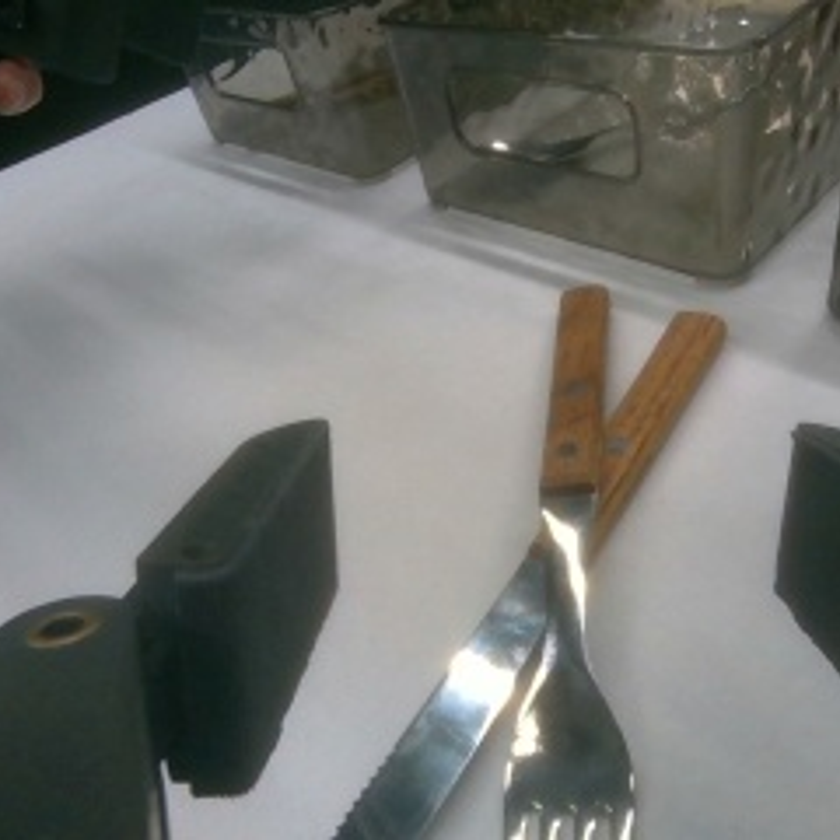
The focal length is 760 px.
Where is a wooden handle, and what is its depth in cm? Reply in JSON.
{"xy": [687, 348], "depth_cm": 21.7}
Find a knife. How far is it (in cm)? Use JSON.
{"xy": [414, 778], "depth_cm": 14.5}
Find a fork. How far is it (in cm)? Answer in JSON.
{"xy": [568, 768], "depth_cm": 14.5}
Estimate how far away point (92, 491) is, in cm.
23.2
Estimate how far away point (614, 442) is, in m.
0.197
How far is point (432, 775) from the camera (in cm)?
14.5
